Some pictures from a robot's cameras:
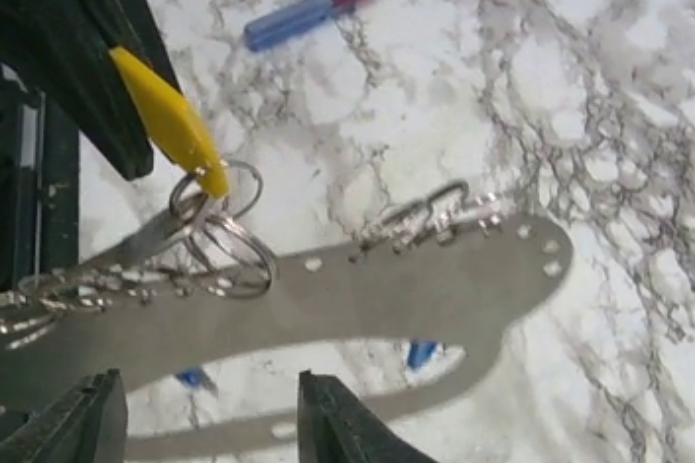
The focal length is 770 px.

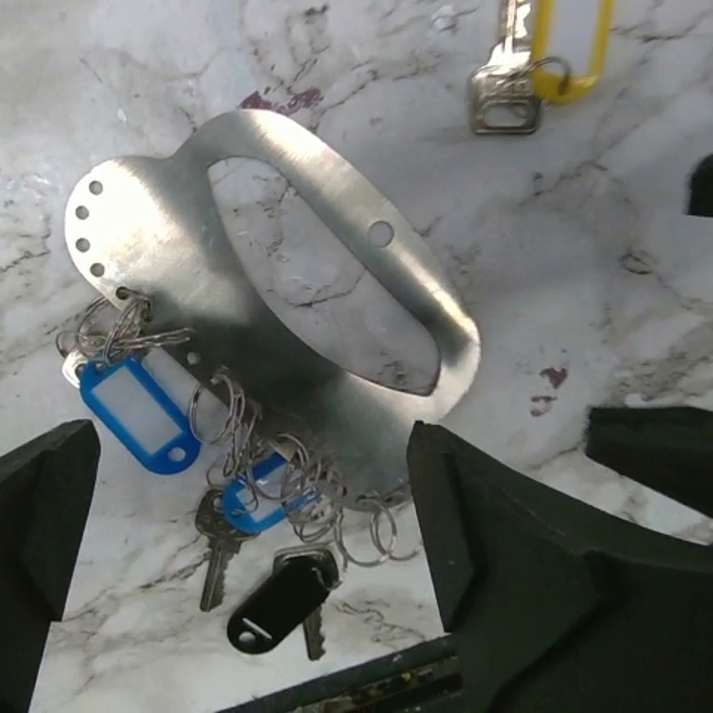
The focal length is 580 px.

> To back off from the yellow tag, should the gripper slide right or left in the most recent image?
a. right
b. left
b.
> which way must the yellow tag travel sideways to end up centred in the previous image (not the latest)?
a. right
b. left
a.
